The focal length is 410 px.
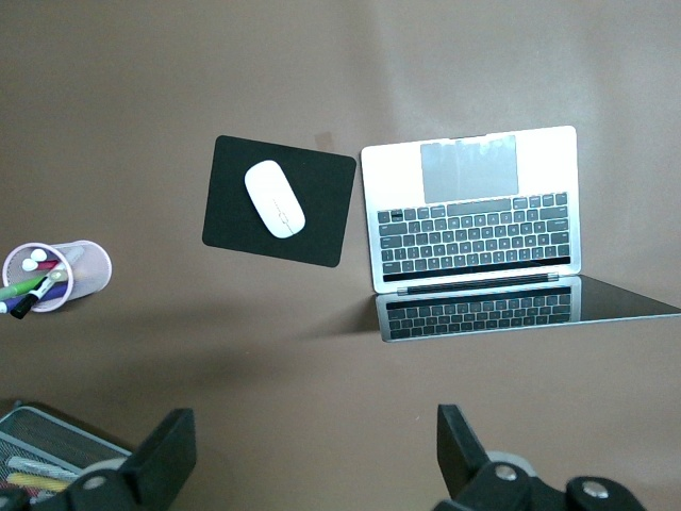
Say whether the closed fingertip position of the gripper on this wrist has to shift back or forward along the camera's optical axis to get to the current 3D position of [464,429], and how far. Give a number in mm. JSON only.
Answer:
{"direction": "back", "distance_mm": 34}

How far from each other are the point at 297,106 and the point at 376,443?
20.35 inches

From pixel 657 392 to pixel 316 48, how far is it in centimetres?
71.1

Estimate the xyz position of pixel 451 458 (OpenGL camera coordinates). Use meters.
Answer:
(0.034, -0.062, -0.129)

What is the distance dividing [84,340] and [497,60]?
0.737m

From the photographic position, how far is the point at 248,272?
0.613m

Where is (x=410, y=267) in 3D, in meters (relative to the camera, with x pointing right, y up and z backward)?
(0.096, -0.011, -0.600)

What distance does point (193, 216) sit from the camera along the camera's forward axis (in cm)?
60.6

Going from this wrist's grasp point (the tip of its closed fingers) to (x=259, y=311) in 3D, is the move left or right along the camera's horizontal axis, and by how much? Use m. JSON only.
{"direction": "left", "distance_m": 0.117}

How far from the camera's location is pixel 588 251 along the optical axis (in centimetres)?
59.5

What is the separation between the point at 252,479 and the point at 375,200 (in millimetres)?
475

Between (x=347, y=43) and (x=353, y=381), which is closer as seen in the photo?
(x=347, y=43)

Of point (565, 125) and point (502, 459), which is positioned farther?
point (502, 459)

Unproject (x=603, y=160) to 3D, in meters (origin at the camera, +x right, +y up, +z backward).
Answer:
(0.369, 0.142, -0.581)

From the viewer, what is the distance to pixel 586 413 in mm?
621

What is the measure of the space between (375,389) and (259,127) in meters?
0.423

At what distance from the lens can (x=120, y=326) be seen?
62.8 cm

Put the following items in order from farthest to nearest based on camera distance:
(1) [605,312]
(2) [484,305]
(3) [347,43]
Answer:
(3) [347,43] → (2) [484,305] → (1) [605,312]

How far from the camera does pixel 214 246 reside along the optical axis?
0.610m

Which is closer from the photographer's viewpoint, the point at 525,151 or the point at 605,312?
the point at 605,312

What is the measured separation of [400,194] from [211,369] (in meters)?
0.389

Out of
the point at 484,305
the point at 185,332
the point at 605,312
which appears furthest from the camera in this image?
the point at 185,332

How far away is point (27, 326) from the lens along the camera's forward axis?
632mm

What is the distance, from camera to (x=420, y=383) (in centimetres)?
62.4

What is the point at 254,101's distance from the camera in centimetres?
58.6

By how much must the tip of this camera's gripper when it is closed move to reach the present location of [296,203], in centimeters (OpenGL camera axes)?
(-5.7, 14.2, -42.0)

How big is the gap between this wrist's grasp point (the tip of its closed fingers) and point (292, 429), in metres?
0.518
